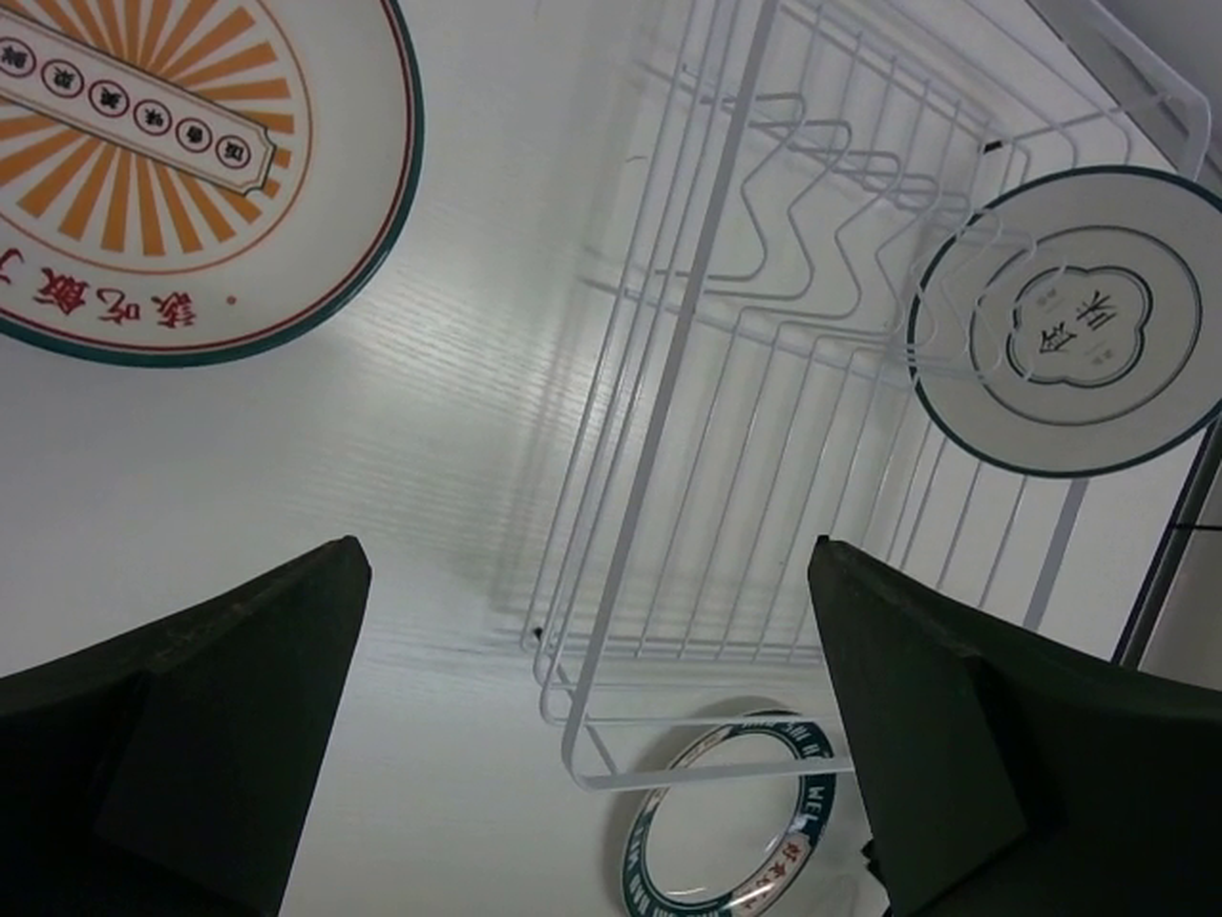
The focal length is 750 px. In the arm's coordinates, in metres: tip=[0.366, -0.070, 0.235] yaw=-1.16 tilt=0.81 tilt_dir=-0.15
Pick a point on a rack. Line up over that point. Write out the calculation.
Rack: pixel (816, 144)
Where the gripper would land: (357, 412)
Error right in the image ≈ 0.264 m
Error up in the image ≈ 0.137 m
Image right, in the arm's axes = (cos(yaw), sin(yaw)) = (cos(-1.16), sin(-1.16)) = (0.399, -0.917)
Image up, in the arm's axes = (-sin(yaw), cos(yaw)) = (0.917, 0.399)
Move = error right * image right + error up * image up = 0.264 * (0.399, -0.917) + 0.137 * (0.917, 0.399) = (0.231, -0.187) m
New position = tip + move = (0.366, -0.070) + (0.231, -0.187) = (0.597, -0.257) m
Length of the move = sqrt(0.231^2 + (-0.187)^2) = 0.297 m
Lined up to begin with (within 0.02 m)? 0.297 >= 0.02, so no
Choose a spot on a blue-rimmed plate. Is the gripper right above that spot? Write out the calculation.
Blue-rimmed plate: pixel (1066, 323)
Where the gripper would land: (357, 412)
Error right in the image ≈ 0.385 m
Error up in the image ≈ 0.034 m
Image right, in the arm's axes = (cos(yaw), sin(yaw)) = (cos(-1.16), sin(-1.16)) = (0.399, -0.917)
Image up, in the arm's axes = (-sin(yaw), cos(yaw)) = (0.917, 0.399)
Move = error right * image right + error up * image up = 0.385 * (0.399, -0.917) + 0.034 * (0.917, 0.399) = (0.185, -0.339) m
New position = tip + move = (0.366, -0.070) + (0.185, -0.339) = (0.551, -0.409) m
Length of the move = sqrt(0.185^2 + (-0.339)^2) = 0.386 m
Lined up (within 0.02 m)? 0.386 >= 0.02, so no
